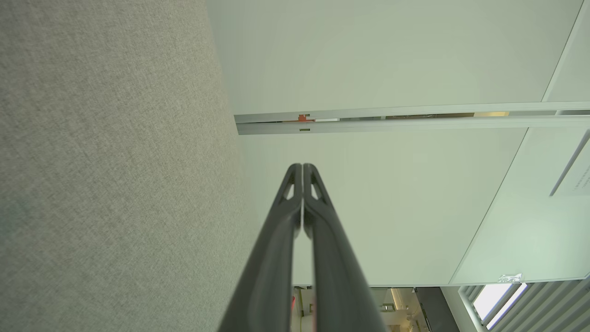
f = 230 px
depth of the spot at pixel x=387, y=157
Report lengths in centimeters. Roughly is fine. Approx. 80 centimeters
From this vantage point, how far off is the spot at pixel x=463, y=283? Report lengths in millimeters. Approx. 1184 millimeters
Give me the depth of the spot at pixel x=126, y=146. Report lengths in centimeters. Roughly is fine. Approx. 17 centimeters
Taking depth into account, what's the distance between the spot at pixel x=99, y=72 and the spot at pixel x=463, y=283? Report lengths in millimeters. Approx. 1664 millimeters
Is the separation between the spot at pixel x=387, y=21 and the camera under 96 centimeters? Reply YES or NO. YES
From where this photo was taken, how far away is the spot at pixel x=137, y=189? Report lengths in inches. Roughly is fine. Approx. 7 inches
